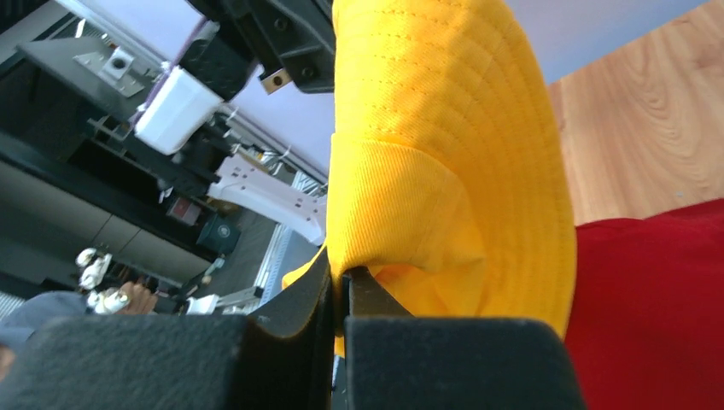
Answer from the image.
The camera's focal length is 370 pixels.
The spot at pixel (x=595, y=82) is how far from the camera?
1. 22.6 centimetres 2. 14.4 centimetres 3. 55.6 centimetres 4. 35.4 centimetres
3
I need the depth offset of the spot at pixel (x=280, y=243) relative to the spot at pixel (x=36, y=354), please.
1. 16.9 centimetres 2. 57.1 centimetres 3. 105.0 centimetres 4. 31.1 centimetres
3
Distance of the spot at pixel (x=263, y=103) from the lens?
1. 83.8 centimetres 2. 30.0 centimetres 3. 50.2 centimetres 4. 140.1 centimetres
1
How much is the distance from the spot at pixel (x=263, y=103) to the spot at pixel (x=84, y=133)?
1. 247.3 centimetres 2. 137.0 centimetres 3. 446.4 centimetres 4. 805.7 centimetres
3
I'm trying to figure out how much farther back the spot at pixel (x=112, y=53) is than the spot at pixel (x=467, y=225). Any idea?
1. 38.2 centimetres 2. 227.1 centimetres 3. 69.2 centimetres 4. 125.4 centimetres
3
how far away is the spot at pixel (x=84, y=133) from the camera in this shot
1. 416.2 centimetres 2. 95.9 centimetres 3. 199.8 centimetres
1
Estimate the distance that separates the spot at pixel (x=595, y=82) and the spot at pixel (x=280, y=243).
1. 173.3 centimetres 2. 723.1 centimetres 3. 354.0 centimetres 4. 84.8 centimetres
4
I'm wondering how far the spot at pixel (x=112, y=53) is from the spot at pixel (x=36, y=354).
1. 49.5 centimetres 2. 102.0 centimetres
2
